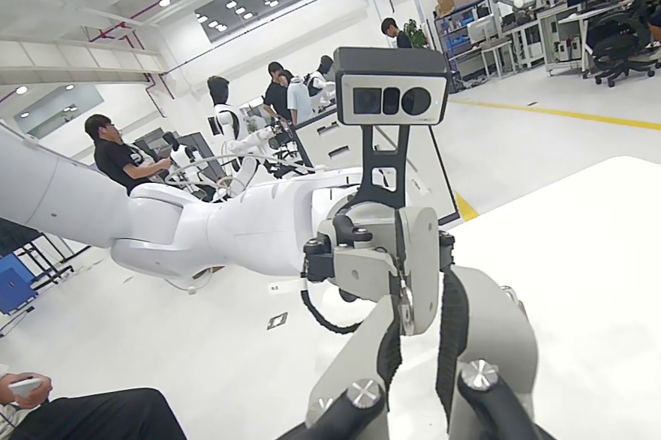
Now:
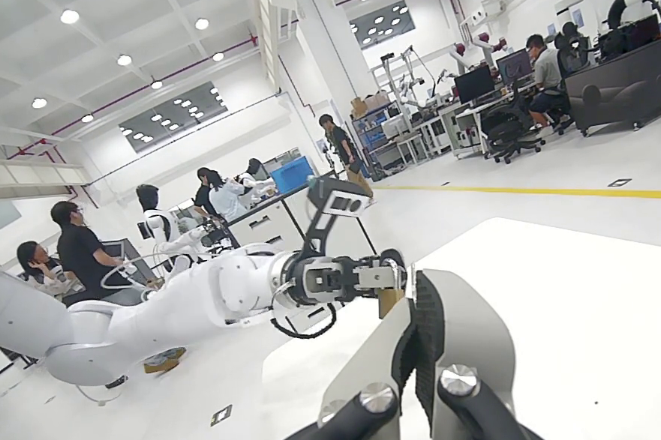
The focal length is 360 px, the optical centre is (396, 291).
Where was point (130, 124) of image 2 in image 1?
[206, 10]
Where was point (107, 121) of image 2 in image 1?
[184, 6]
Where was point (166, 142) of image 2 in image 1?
[239, 32]
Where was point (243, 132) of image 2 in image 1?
[317, 25]
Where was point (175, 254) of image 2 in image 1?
[243, 154]
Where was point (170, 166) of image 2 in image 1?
[243, 59]
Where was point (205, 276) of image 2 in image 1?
[262, 196]
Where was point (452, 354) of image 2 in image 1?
moved
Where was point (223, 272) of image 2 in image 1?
[285, 193]
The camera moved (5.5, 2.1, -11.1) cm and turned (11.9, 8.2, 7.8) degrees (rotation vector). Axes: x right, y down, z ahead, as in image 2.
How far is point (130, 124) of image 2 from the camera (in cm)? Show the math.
Match in image 1: (206, 10)
Lens distortion: too large to triangulate
Estimated depth ≈ 630.8 cm
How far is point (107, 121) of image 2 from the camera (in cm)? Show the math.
Match in image 1: (184, 6)
Lens distortion: too large to triangulate
Estimated depth ≈ 618.4 cm
